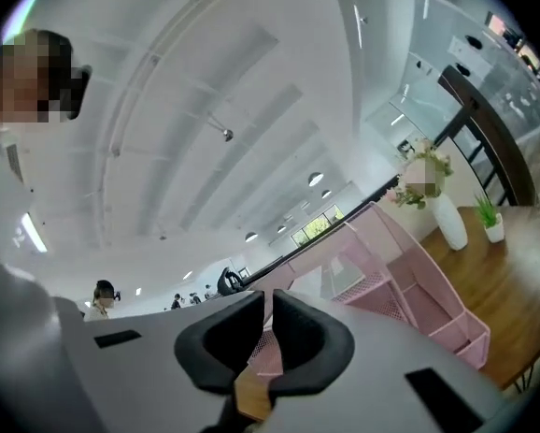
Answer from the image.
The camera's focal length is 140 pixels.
[INFO] pixel x=219, y=135 depth from viewpoint (feet): 8.6
[INFO] foreground pick, pixel x=194, y=140 vs pixel x=289, y=179: pixel x=194, y=140
[INFO] depth to pixel x=141, y=157 (feet): 6.2
